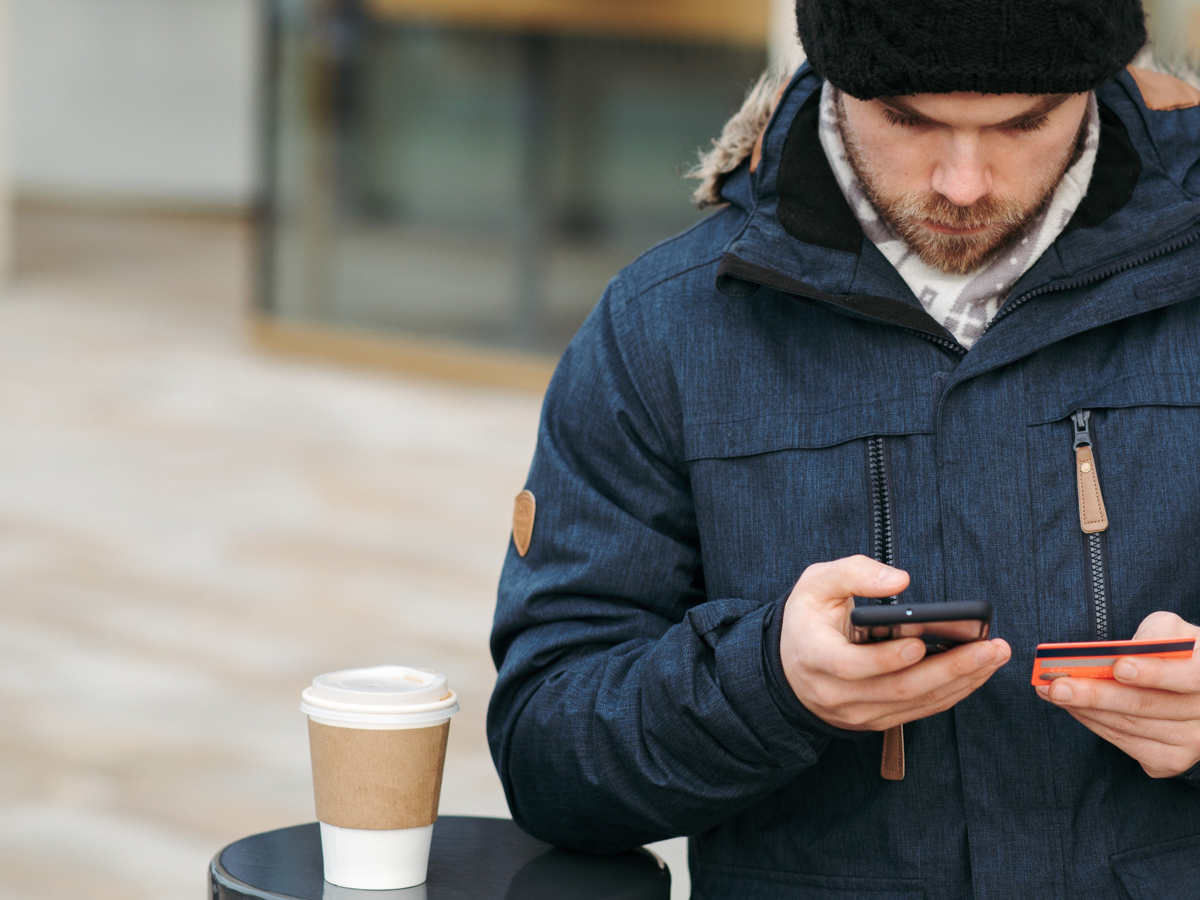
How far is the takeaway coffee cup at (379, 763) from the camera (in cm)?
330.1
